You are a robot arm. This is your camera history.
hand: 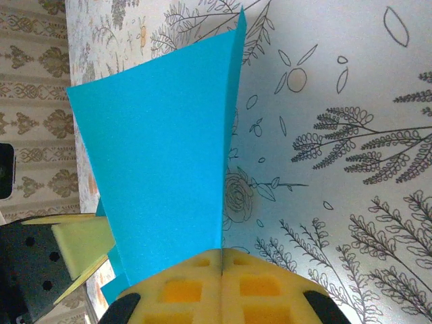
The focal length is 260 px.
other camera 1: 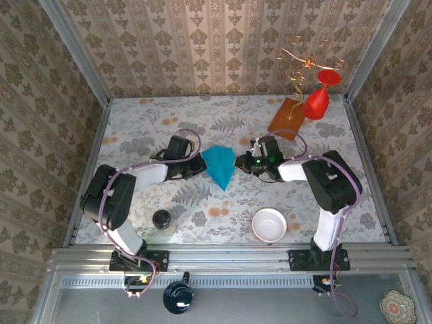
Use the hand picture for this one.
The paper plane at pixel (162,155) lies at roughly 12cm from the camera.
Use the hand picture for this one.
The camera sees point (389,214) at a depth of 8cm.
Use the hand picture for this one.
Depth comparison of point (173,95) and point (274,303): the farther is point (173,95).
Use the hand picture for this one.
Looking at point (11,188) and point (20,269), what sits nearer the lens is point (20,269).
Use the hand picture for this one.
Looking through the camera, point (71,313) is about 65cm away.
